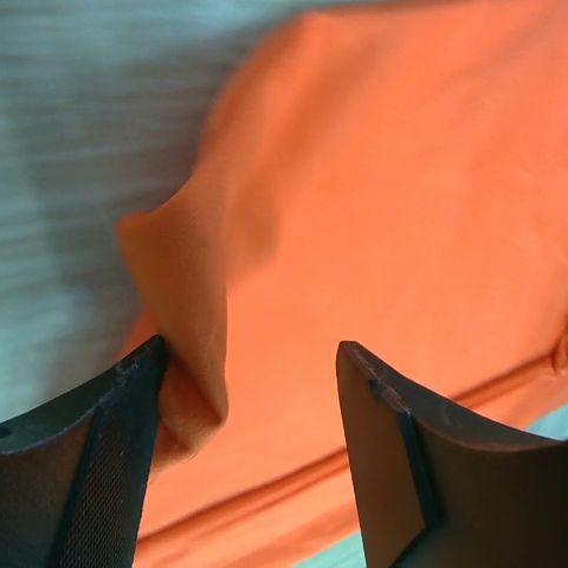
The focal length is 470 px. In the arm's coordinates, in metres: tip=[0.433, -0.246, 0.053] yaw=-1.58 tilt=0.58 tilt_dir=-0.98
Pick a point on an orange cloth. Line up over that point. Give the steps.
Orange cloth: pixel (414, 186)
Spot straight below the gripper: (228, 311)
Error right in the image ≈ 0.097 m
Error up in the image ≈ 0.024 m
Image right, in the arm's axes = (cos(yaw), sin(yaw)) = (cos(-1.58), sin(-1.58)) = (-0.009, -1.000)
Image up, in the arm's axes = (-sin(yaw), cos(yaw)) = (1.000, -0.009)
Move = error right × image right + error up × image up = 0.097 × (-0.009, -1.000) + 0.024 × (1.000, -0.009) = (0.023, -0.097) m
New position = tip + move = (0.433, -0.246) + (0.023, -0.097) = (0.456, -0.343) m
Distance to move = √(0.023² + (-0.097)²) = 0.100 m
Lined up to begin with (within 0.02 m)? 0.100 ≥ 0.02, so no
